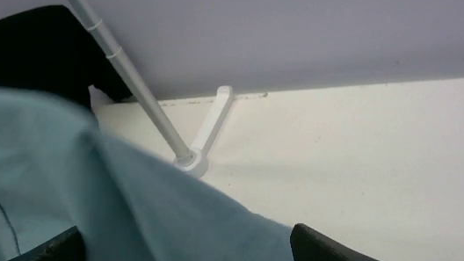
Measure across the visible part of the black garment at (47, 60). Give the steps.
Actual size ≈ 16.4 cm
Opposite edges: (42, 90), (59, 5)
Size in the image = sqrt((59 - 42)^2 + (90 - 5)^2) = 87 px
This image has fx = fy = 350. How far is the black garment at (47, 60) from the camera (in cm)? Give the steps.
Distance from the camera = focal length * actual size / size in the image = 350 * 16.4 / 87 = 66.0 cm
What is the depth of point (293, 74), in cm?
66.7
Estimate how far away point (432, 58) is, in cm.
55.7
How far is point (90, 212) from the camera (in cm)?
14.5
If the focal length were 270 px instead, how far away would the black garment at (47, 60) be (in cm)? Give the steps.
Distance from the camera = focal length * actual size / size in the image = 270 * 16.4 / 87 = 50.9 cm
